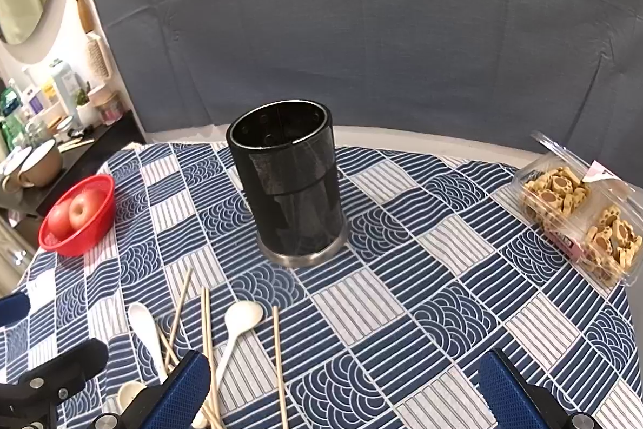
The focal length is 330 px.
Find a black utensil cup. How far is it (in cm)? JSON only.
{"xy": [306, 179], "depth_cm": 30.8}
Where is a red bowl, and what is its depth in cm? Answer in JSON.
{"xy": [75, 245], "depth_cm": 40.8}
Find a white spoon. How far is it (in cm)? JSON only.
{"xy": [243, 316], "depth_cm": 34.6}
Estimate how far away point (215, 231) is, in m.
0.442
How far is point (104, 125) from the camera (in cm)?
61.7
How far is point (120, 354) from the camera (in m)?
0.329
